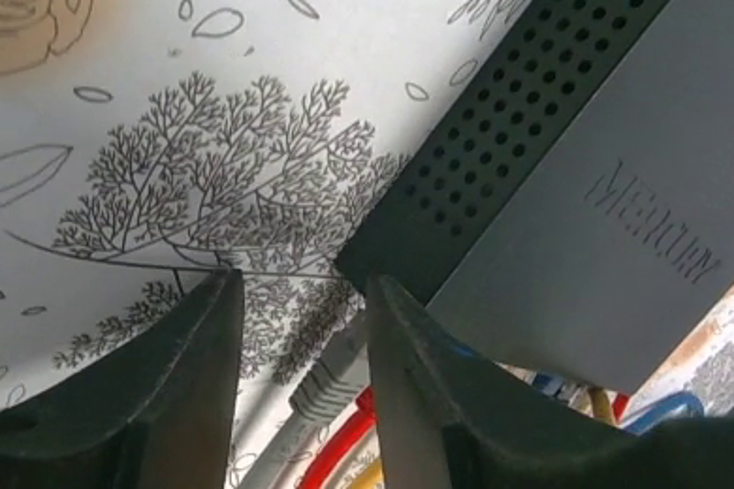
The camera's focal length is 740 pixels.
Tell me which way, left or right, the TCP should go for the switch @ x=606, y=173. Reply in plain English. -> The switch @ x=606, y=173 lies to the gripper's right.
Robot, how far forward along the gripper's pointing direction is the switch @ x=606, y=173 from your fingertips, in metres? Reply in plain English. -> The axial distance from the jaws to the switch @ x=606, y=173 is 0.023 metres.
